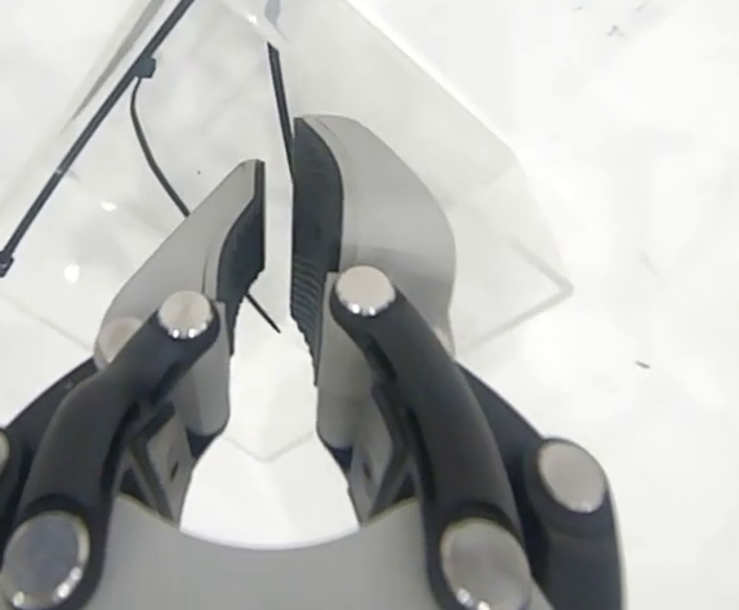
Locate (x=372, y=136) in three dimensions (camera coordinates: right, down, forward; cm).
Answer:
(0.0, -3.2, 10.5)

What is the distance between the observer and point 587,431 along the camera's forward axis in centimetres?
21.6

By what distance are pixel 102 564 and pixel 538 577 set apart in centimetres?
4.7

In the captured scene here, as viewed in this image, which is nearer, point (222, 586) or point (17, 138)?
point (222, 586)

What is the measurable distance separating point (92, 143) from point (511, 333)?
13.3 cm

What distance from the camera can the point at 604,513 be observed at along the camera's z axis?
0.258ft

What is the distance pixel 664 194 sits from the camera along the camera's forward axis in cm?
15.0

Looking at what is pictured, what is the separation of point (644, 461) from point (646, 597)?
0.287ft

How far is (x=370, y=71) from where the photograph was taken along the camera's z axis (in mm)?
126

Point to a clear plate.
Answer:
[428,128]

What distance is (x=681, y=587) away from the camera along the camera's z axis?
0.911 feet

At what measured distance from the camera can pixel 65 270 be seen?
0.571 ft

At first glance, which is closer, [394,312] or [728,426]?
[394,312]

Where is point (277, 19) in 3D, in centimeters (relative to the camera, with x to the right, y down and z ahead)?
(-2.0, -6.4, 11.7)

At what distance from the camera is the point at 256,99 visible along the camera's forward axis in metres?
0.131

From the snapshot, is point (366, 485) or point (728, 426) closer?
point (366, 485)

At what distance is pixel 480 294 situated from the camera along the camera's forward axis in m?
0.175

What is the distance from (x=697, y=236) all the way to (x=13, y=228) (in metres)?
0.191
